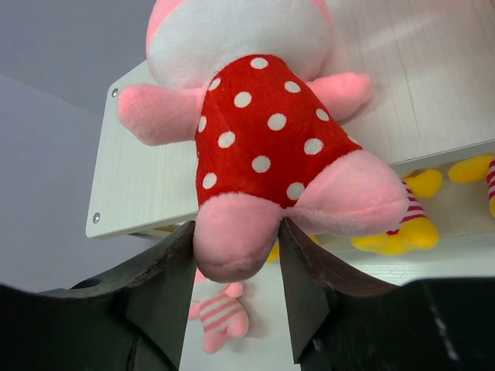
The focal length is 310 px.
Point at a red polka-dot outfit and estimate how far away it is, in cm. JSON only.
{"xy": [267, 135], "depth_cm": 13.3}
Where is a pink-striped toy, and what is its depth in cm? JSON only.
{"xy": [215, 305], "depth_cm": 55.0}
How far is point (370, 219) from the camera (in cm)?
12.7
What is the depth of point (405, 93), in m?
0.162
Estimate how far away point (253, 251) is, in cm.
12.6
